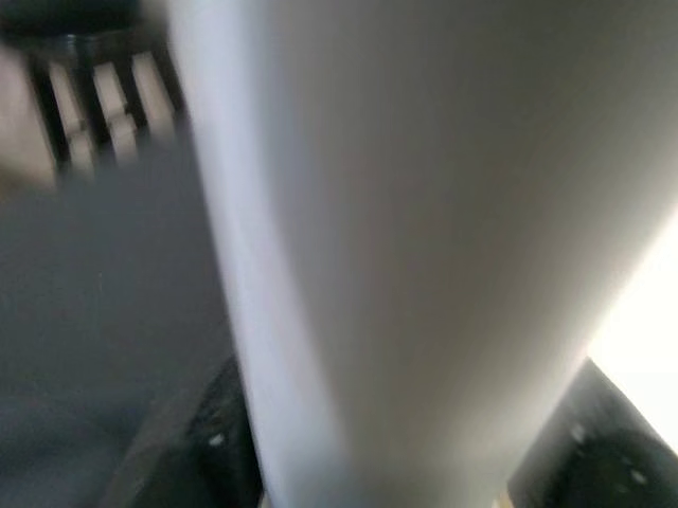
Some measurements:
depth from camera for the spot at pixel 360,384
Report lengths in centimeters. 6.4 centimeters
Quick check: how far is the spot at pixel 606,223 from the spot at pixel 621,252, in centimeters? 1.5 centimeters
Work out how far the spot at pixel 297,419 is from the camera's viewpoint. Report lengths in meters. 0.068 meters
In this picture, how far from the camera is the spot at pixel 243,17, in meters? 0.089 meters
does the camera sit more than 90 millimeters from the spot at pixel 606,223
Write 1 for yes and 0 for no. 0
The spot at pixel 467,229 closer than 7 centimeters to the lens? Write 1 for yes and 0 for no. 1
